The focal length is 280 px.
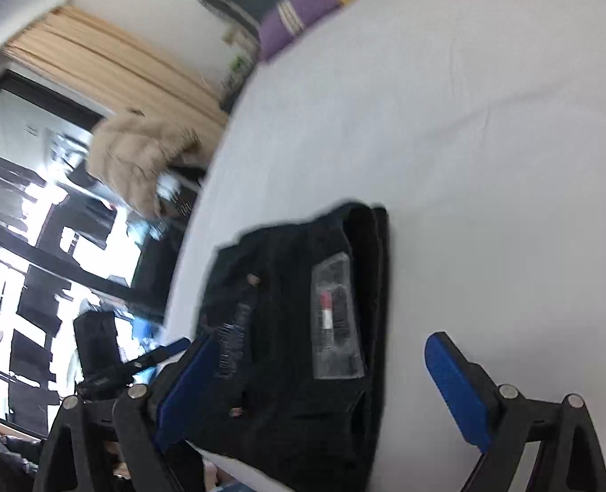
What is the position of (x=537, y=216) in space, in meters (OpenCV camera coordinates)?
(0.141, -0.020, 0.120)

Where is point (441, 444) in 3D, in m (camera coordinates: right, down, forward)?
(0.077, 0.111, 0.109)

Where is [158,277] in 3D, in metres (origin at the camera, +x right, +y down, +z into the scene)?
(-0.905, 0.187, 1.542)

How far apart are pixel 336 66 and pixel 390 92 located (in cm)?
21.5

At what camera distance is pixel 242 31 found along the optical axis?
55.00 inches

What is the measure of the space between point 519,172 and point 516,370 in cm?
12.6

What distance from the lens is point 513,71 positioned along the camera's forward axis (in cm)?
15.7

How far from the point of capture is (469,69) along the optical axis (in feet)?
0.65

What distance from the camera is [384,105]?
0.27 meters

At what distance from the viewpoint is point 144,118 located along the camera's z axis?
45.60 inches

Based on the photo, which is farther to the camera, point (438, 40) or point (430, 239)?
point (438, 40)

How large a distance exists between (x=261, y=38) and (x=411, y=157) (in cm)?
112.6

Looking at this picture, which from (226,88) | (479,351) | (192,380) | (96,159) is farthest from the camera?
(226,88)

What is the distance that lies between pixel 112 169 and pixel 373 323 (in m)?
1.43

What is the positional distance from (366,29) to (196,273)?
0.59 metres

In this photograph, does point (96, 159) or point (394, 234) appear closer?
point (394, 234)

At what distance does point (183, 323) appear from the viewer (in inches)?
18.19

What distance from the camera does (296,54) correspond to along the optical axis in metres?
0.68

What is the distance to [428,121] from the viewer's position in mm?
217

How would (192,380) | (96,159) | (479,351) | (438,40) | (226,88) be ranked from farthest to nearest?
(226,88) → (96,159) → (438,40) → (479,351) → (192,380)

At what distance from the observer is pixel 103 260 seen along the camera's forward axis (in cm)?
219.5

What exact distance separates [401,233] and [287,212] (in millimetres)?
165

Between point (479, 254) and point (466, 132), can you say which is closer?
point (479, 254)
